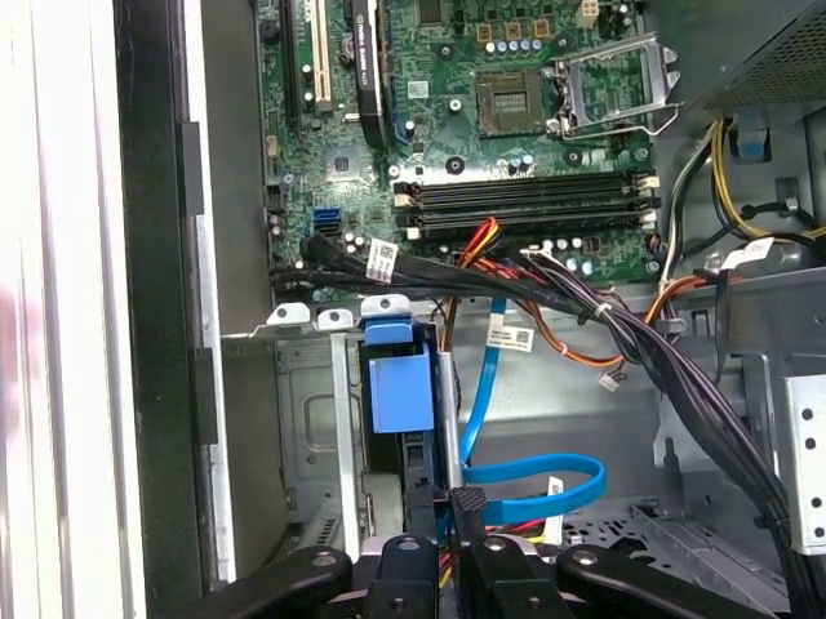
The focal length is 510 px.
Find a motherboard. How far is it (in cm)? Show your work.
Pixel: (422, 119)
Opposite edges: (263, 141), (651, 141)
Size in the image = 651 - 263 = 388 px
Actual size ≈ 24.5 cm
Depth = focal length · actual size / size in the image = 510 · 24.5 / 388 = 32.2 cm
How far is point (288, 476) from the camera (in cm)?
32.7
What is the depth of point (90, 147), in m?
0.34
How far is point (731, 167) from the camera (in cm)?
33.1
